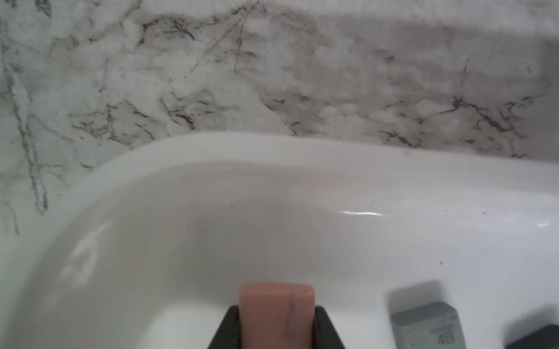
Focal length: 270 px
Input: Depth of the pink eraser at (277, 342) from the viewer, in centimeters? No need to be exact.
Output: 8 cm
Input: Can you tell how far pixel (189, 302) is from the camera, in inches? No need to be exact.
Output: 4 in
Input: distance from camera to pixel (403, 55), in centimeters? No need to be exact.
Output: 11 cm
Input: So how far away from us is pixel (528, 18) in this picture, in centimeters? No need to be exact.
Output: 12 cm
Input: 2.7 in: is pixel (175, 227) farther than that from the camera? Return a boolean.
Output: true
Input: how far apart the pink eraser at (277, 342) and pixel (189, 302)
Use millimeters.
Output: 45 mm
